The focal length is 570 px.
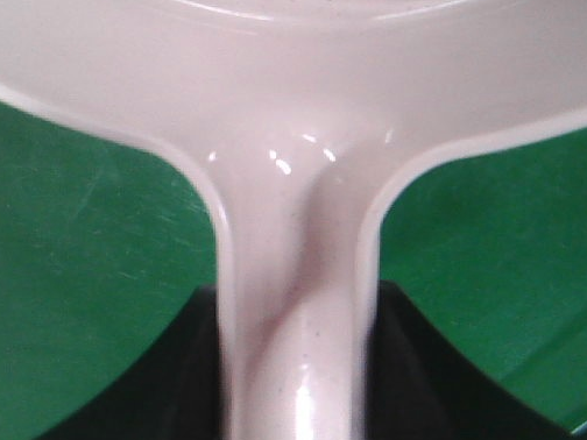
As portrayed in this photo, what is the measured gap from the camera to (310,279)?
0.354ft

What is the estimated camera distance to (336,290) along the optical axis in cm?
10.6

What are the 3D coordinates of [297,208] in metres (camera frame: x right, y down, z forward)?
(0.001, -0.002, 0.110)

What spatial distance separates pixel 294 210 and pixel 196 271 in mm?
124

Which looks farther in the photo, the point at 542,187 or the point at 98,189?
the point at 98,189

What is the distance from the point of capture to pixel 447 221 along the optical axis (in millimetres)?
199

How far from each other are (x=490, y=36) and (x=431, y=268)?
3.97 inches

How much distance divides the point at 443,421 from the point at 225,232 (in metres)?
0.05

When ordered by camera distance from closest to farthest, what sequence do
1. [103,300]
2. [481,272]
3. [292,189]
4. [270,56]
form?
[292,189]
[270,56]
[481,272]
[103,300]

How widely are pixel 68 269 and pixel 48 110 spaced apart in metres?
0.13

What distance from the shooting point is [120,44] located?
134 millimetres

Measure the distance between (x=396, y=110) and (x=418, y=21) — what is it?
31 mm

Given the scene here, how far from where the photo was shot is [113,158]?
0.662 ft

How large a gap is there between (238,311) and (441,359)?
0.04 metres

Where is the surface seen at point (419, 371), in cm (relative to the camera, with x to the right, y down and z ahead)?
(1.8, 2.2, 8.4)

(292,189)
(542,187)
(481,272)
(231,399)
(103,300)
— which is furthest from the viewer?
(103,300)

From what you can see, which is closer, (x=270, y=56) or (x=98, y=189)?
(x=270, y=56)

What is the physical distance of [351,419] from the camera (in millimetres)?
73

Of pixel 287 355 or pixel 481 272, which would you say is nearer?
pixel 287 355

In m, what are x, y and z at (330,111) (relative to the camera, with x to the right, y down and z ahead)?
(0.008, -0.024, 0.127)

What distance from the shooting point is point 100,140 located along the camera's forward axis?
0.20 meters

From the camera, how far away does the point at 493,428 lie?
6.9cm

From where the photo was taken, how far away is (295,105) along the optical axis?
0.424 feet
